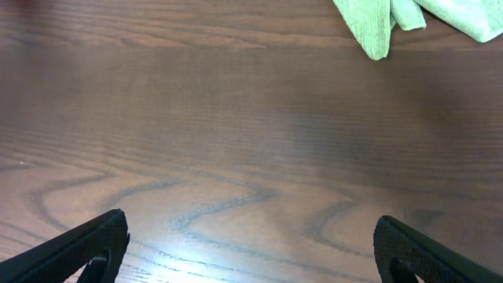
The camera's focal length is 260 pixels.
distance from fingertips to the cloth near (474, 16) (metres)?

0.345 m

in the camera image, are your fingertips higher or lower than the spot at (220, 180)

lower

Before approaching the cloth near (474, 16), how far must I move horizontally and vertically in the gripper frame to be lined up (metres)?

right by 0.241 m, then up by 0.080 m

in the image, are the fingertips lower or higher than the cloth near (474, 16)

lower

